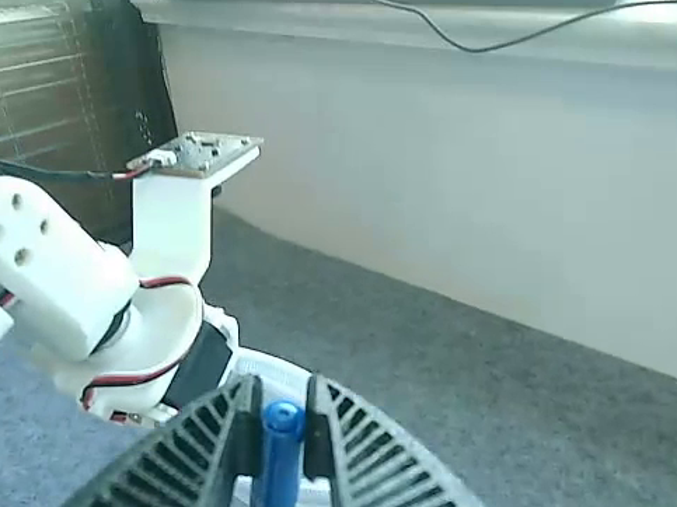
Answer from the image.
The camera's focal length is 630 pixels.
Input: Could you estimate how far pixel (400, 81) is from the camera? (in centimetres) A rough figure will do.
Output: 55 cm
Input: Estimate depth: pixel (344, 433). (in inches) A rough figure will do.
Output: 4 in
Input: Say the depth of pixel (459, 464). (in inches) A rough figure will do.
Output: 18 in
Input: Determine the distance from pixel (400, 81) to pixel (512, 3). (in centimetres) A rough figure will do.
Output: 13 cm
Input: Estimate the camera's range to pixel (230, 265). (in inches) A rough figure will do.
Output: 27 in
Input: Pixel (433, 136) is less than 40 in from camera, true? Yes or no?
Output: Yes
